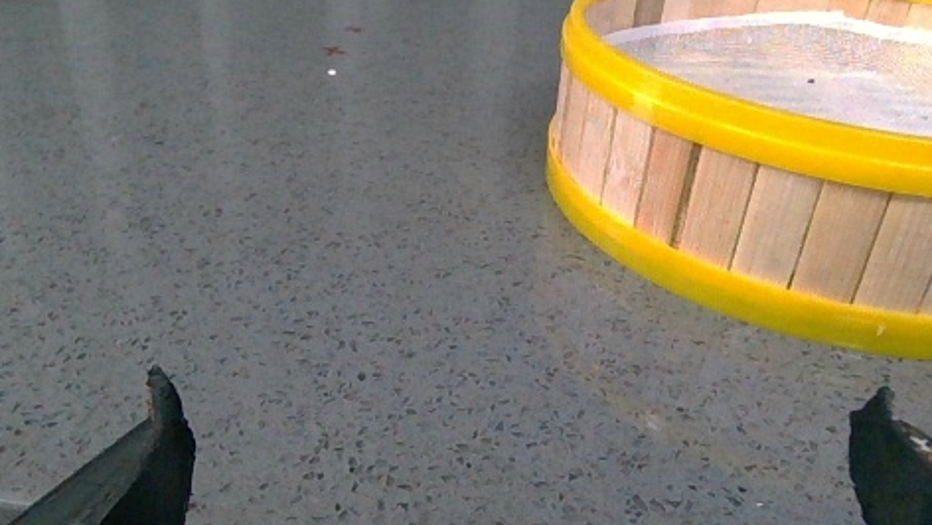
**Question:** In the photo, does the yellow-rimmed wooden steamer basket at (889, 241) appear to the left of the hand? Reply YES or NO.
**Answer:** NO

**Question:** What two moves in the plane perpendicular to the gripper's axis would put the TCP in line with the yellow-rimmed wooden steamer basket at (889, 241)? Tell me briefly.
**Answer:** You'd move 116 millimeters right and 33 millimeters down.

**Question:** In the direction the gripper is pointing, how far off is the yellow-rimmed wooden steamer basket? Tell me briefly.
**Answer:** 115 millimeters or so.

